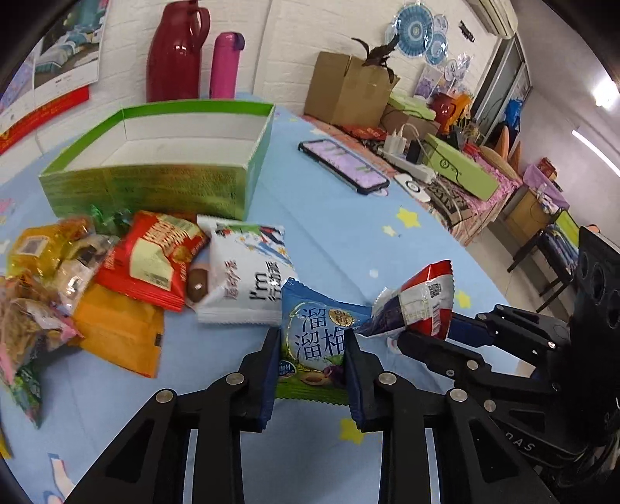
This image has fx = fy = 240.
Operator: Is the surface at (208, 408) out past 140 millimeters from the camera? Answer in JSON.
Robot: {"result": false}
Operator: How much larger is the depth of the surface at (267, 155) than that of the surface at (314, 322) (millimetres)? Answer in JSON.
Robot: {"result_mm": 205}
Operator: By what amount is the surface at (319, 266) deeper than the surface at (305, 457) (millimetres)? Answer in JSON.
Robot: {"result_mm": 93}
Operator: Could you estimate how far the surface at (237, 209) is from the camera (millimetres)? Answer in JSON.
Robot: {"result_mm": 195}
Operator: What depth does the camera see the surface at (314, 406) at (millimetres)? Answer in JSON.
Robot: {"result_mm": 142}
